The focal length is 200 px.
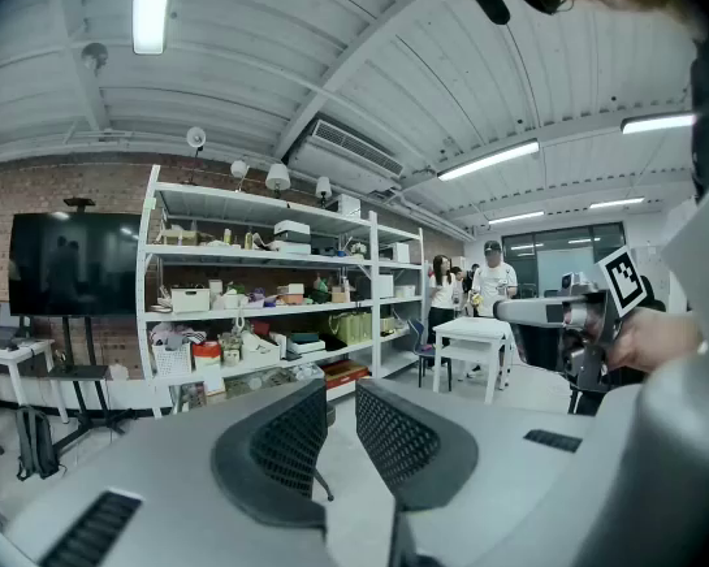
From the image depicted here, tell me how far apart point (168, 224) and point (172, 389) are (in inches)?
45.47

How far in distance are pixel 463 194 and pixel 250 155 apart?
352.2 cm

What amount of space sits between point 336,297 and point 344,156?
1487 millimetres

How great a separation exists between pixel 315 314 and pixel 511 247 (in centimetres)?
555.8

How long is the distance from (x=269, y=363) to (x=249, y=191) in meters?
1.656

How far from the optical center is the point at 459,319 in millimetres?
2008

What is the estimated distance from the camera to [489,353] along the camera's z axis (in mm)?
1442

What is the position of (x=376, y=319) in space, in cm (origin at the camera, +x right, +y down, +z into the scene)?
(22.8, 36.8, 199.6)

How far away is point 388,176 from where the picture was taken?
7.602ft

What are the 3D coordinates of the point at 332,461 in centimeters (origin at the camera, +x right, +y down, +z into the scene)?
(-13.8, 124.1, 109.1)

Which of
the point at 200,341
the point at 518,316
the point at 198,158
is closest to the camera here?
the point at 518,316

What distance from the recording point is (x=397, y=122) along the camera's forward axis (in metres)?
1.672

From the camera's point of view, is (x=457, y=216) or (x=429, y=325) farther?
(x=457, y=216)

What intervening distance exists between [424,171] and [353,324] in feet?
6.159

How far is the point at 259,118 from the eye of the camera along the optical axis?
1.450 m

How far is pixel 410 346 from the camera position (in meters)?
2.745

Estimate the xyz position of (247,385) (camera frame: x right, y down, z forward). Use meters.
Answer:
(-0.559, 0.546, 0.891)

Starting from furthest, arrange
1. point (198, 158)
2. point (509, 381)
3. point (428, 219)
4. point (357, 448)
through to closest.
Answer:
point (428, 219)
point (509, 381)
point (198, 158)
point (357, 448)

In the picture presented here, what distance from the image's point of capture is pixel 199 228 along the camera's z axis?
1.449 meters

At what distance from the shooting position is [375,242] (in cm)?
200.3

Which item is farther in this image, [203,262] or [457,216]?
[457,216]

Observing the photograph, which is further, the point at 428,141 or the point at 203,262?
the point at 428,141

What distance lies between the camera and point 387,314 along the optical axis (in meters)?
2.963
